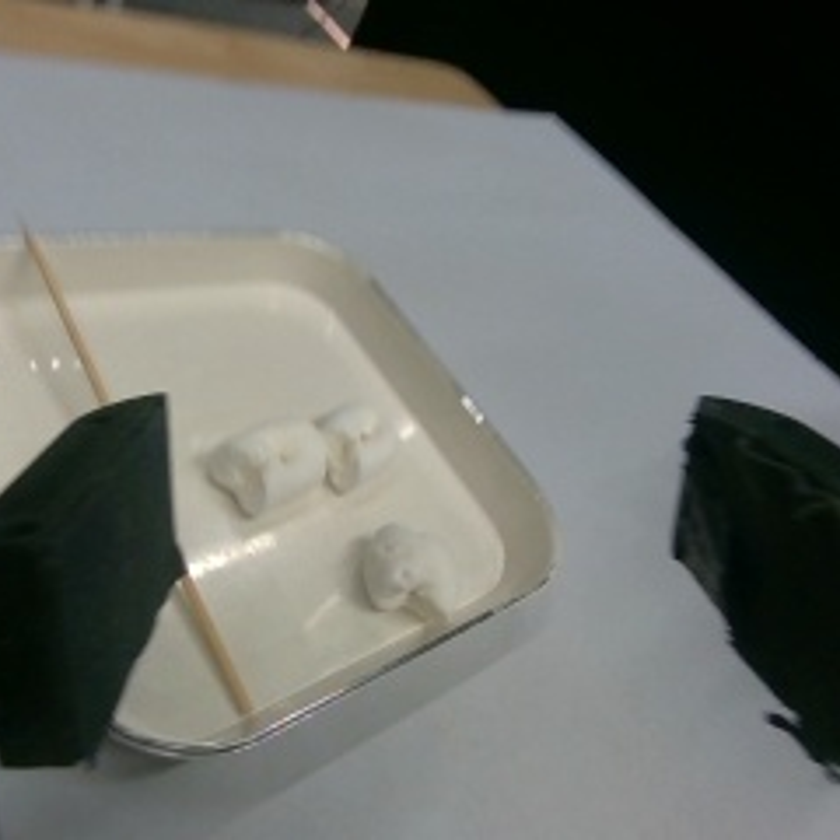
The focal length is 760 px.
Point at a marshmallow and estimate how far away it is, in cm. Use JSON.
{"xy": [267, 463], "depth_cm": 20.1}
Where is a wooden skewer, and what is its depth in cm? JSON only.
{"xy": [204, 621], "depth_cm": 17.9}
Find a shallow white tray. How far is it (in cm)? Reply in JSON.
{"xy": [246, 323], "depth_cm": 25.8}
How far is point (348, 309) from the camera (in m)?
0.276
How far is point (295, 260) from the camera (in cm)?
27.4
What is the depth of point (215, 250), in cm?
25.4
